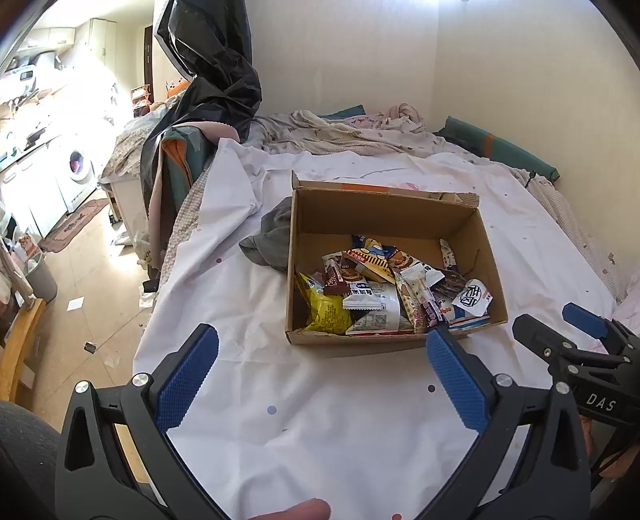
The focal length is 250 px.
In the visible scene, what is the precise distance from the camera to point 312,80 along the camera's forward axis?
1.397 m

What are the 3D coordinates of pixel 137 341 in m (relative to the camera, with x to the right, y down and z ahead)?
(-0.731, 0.336, 0.737)

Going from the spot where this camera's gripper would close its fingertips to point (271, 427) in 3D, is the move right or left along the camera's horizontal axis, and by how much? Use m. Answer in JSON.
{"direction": "left", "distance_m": 0.055}

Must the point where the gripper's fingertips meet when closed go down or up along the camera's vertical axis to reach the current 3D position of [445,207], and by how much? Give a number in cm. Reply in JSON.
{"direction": "up", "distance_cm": 10.8}

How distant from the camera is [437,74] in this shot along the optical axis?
1.379 meters

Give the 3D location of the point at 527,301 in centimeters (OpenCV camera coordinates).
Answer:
(41.6, 9.0, 36.2)

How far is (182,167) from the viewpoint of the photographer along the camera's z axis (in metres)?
0.470

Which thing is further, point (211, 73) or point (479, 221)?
point (211, 73)

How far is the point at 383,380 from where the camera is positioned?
273 mm

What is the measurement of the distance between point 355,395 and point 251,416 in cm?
12.2

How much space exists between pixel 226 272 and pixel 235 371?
0.173m

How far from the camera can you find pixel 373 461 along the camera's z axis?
0.191 meters

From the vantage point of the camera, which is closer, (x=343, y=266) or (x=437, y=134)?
(x=343, y=266)

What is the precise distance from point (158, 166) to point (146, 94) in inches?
137.06

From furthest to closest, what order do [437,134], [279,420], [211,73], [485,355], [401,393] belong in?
[437,134] > [211,73] > [485,355] > [401,393] > [279,420]

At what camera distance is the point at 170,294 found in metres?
0.320

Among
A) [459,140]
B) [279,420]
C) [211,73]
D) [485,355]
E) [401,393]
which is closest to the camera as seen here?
[279,420]

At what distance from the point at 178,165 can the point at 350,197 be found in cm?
40.9

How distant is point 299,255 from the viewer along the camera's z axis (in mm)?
379

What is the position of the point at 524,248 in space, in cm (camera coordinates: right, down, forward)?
(52.1, -2.0, 47.6)

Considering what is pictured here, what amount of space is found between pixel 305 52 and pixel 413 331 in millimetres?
1788

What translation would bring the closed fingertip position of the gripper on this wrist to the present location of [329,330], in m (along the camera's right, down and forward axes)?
(0.009, 0.050, 0.145)

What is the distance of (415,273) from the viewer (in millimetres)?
290

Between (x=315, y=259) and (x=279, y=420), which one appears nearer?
(x=279, y=420)

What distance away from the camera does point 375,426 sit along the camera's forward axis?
0.226 m

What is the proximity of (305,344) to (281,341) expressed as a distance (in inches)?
1.30

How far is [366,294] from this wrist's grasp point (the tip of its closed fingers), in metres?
0.155
